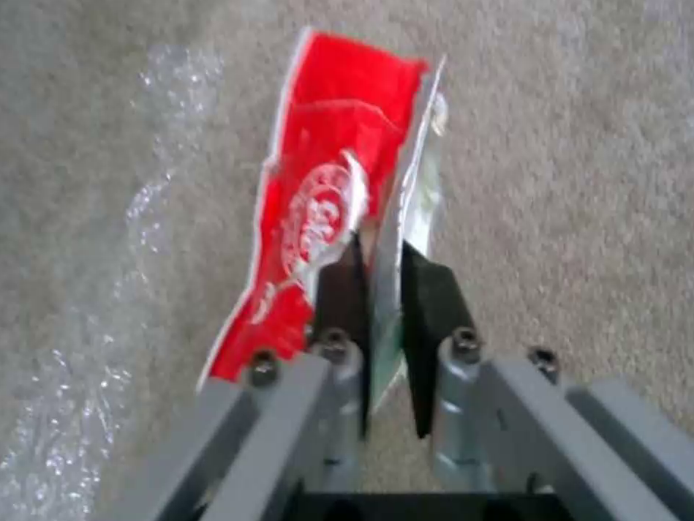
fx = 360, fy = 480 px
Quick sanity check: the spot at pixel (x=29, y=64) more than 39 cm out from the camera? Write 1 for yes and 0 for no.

0

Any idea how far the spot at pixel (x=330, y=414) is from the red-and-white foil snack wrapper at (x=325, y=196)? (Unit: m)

Approx. 0.072 m.

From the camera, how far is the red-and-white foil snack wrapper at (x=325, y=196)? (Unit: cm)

Approx. 13.5 cm.

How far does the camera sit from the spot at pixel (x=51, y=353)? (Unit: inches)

Approx. 6.6 in.

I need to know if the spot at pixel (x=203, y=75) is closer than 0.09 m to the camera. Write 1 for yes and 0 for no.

0

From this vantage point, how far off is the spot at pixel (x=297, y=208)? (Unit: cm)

Approx. 13.8 cm.

